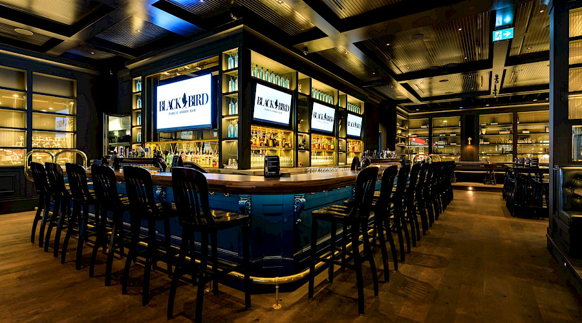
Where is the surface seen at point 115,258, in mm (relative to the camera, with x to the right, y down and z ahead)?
(-1944, 1077, 3254)

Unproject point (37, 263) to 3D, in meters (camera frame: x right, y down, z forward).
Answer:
(-2.66, 1.07, 3.08)

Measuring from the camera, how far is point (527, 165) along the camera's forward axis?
6043 millimetres

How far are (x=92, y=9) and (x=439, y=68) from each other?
25.1ft

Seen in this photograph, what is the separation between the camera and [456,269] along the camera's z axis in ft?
9.73

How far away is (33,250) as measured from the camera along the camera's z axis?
3.51m

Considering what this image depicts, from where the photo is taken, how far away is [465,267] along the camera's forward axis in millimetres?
3020

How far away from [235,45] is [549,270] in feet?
16.4

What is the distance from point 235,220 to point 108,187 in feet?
4.57

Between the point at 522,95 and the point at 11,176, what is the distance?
51.3ft

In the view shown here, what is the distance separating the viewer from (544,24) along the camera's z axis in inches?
203

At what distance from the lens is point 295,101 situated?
6.16 meters

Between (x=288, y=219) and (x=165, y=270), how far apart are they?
1185mm

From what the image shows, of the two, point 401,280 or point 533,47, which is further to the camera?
point 533,47

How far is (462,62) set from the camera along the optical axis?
723 cm

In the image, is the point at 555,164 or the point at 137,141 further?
the point at 137,141

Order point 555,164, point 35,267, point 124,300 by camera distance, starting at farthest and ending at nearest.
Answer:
point 555,164, point 35,267, point 124,300

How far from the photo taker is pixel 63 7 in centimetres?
448

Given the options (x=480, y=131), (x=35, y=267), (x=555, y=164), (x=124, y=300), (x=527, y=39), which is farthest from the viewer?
(x=480, y=131)

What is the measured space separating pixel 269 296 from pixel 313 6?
12.3 ft

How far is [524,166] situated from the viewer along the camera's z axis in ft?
20.3

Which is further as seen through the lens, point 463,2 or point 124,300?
point 463,2

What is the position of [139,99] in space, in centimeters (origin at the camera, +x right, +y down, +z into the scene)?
(-345, -142, 668)
